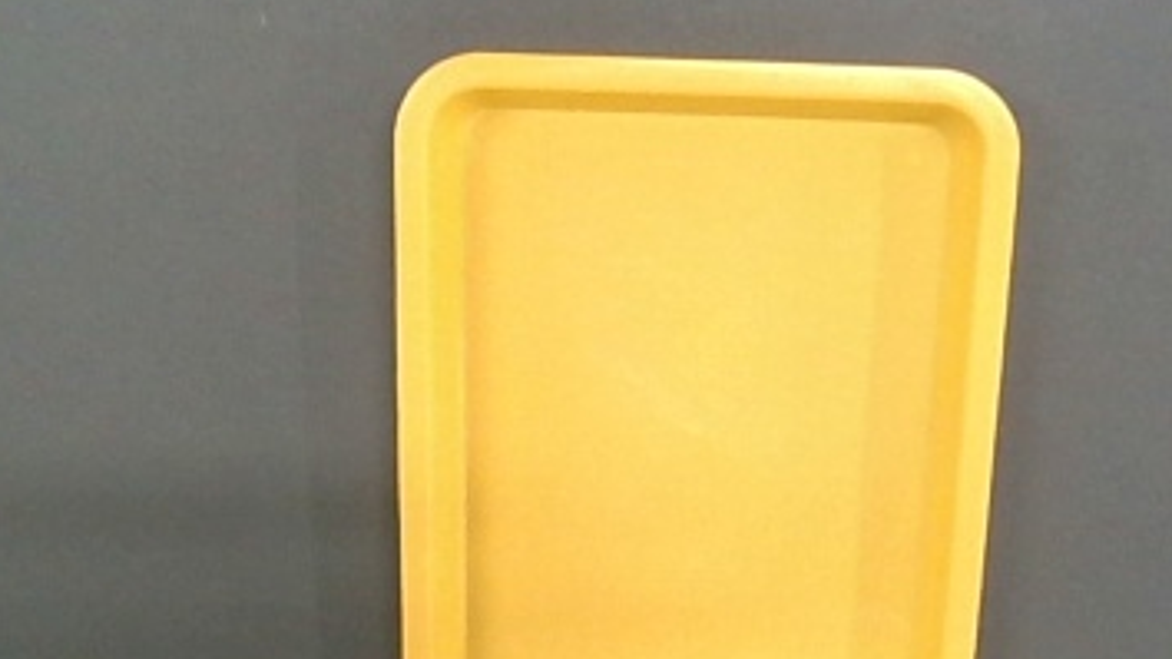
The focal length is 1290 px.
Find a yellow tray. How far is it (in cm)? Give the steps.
Position in the image: (700, 293)
Endpoints: (402, 411), (994, 431)
Size in pixels = sqrt((994 - 402)**2 + (431 - 411)**2) = 592 px
Real size ~ 26.4 cm
Distance from the camera = focal length * real size / size in pixels = 1290 * 26.4 / 592 = 57.5 cm
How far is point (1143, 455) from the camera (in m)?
0.60
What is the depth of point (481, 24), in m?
0.56
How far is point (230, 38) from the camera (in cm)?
56.5
